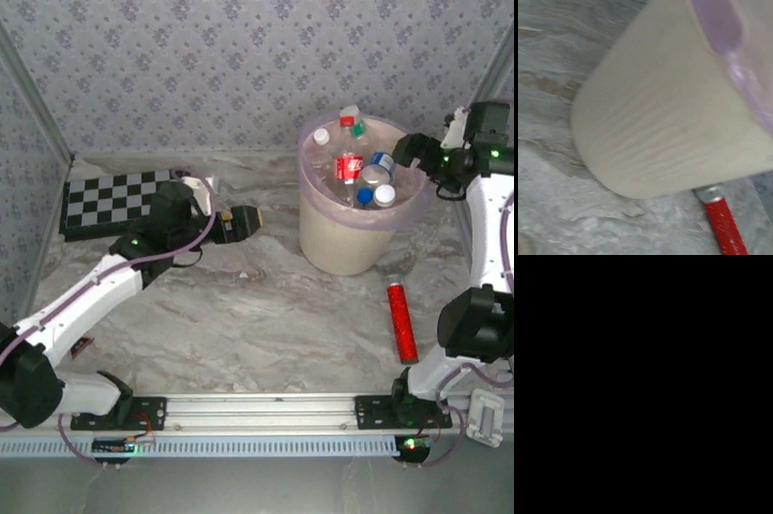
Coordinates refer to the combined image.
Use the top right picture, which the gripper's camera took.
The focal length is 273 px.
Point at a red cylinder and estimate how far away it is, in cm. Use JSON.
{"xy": [731, 245], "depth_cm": 46.3}
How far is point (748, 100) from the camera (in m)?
0.197
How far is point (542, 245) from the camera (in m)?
0.305
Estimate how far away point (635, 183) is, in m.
0.346
